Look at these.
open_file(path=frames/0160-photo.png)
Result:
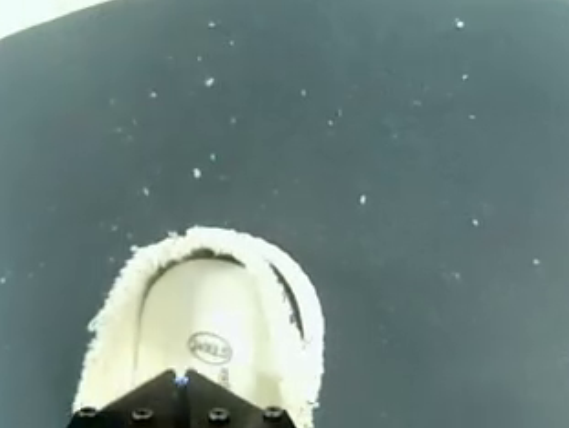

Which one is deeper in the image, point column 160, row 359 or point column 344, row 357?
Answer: point column 344, row 357
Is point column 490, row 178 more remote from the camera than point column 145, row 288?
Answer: yes
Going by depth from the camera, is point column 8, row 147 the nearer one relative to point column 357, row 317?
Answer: no
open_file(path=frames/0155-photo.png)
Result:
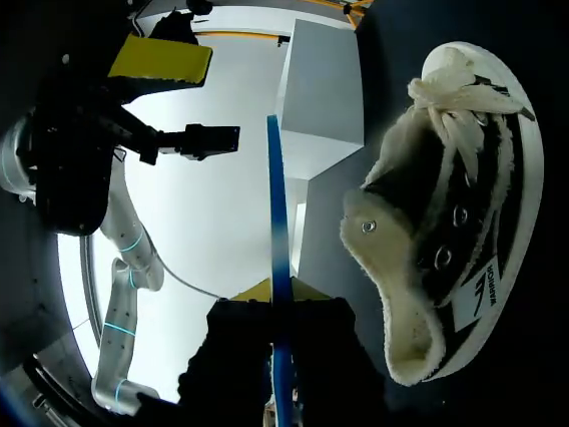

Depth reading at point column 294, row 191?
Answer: approximately 160.4 centimetres
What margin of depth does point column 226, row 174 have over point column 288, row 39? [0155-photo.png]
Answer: approximately 51.7 centimetres
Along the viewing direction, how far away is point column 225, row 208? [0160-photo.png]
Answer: approximately 16.2 centimetres
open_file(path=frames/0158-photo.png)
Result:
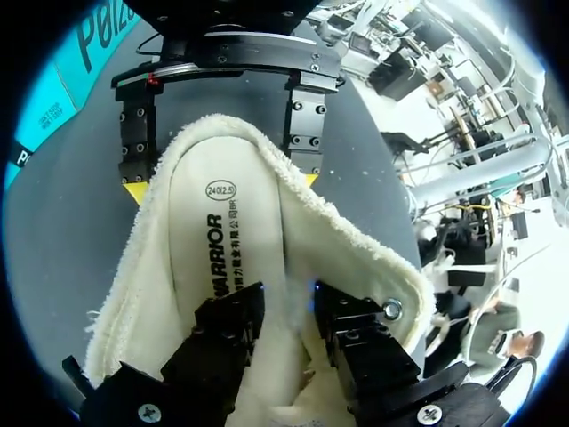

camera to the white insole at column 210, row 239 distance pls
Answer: approximately 9.8 centimetres
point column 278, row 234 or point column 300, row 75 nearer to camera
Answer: point column 300, row 75
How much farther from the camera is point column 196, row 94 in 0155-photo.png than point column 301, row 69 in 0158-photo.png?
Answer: 140.8 centimetres
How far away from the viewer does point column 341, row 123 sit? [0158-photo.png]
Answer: approximately 19.0 centimetres
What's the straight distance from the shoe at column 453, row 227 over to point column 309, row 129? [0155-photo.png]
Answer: approximately 28.2 centimetres
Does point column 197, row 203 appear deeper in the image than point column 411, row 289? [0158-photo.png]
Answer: yes
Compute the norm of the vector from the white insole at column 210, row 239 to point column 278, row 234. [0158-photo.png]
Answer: approximately 3.9 centimetres
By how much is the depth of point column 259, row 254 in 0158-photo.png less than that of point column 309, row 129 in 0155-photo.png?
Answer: 20.4 centimetres
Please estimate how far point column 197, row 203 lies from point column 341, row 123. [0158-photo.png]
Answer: approximately 17.7 centimetres
